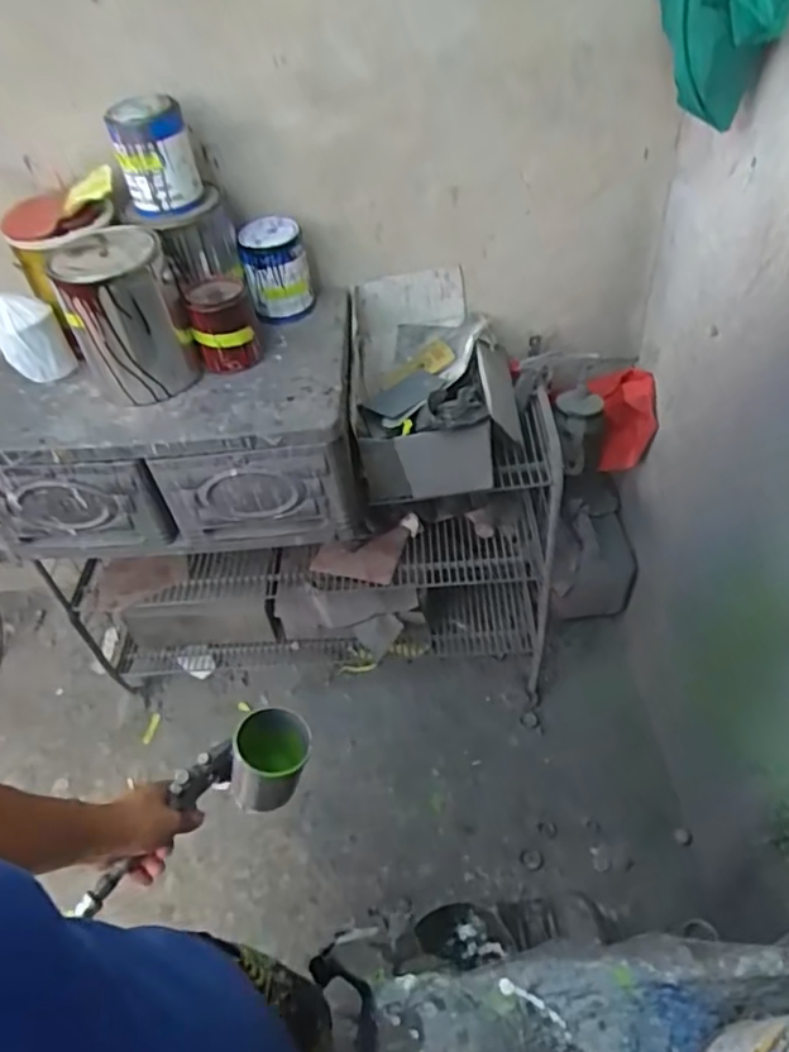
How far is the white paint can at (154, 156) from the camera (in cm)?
98.5
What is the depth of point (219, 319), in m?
1.048
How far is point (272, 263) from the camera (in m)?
1.123
